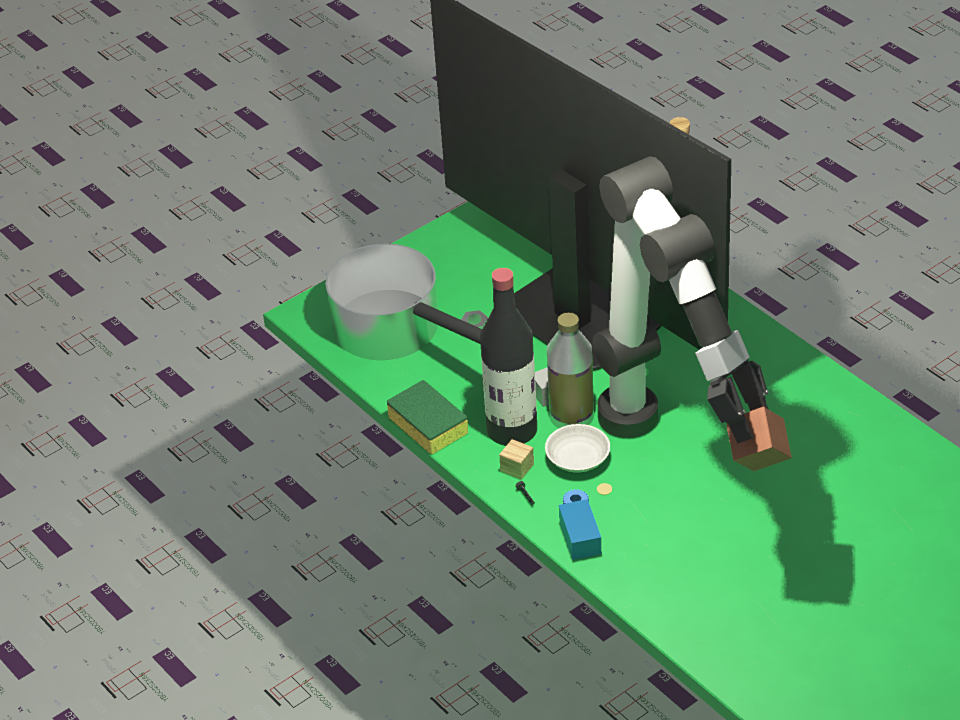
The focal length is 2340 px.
Question: Estimate how far from the lens the surface at column 374, row 236 is.
Answer: That's 4.92 metres.

Question: Estimate how far from the lens the bowl at column 577, row 447 is.
Answer: That's 3.45 metres.

Question: Estimate how far from the lens the block at column 580, row 529 is.
Answer: That's 3.28 metres.

